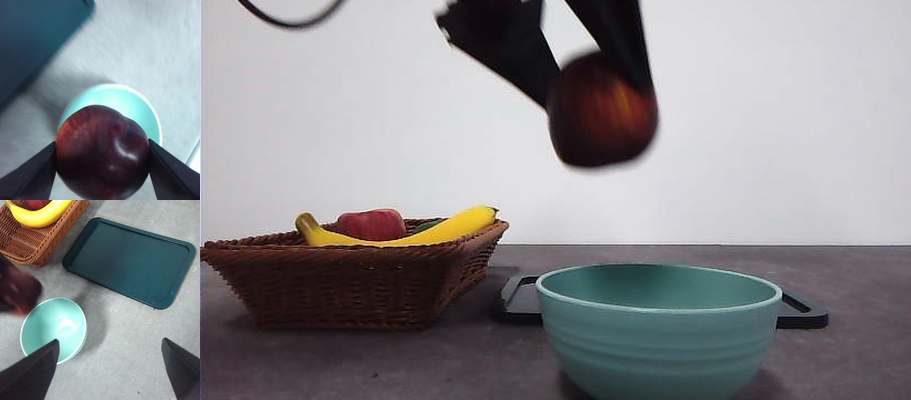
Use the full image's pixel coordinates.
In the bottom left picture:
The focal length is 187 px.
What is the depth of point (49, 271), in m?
0.447
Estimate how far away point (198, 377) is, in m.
0.079
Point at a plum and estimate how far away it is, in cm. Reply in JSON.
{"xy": [16, 290], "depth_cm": 21.6}
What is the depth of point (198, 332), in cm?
33.2
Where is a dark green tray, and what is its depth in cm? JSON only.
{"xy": [129, 261], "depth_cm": 41.4}
